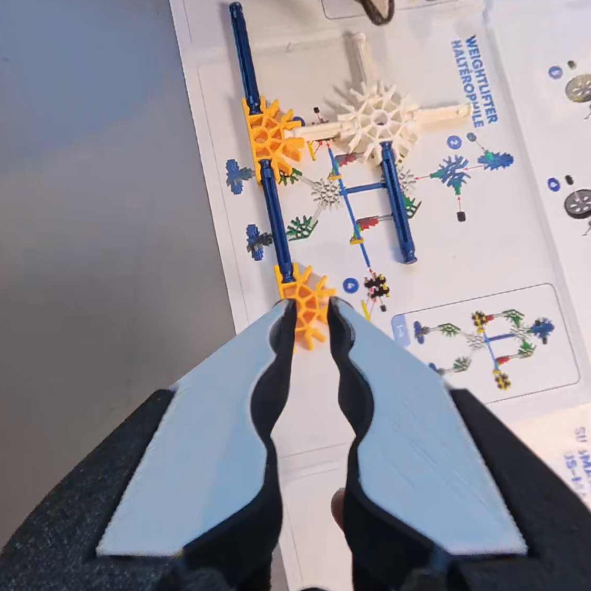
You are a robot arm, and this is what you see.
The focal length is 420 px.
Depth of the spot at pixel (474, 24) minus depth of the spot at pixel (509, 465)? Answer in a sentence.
That's about 0.141 m.
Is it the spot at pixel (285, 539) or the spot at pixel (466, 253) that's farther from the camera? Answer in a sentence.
The spot at pixel (466, 253) is farther.
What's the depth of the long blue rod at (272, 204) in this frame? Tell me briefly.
0.185 m from the camera.
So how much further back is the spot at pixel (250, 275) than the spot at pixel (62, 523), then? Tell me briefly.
0.120 m behind.
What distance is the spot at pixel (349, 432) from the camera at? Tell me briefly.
About 0.169 m.
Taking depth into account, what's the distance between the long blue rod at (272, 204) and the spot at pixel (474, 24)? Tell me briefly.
~0.133 m
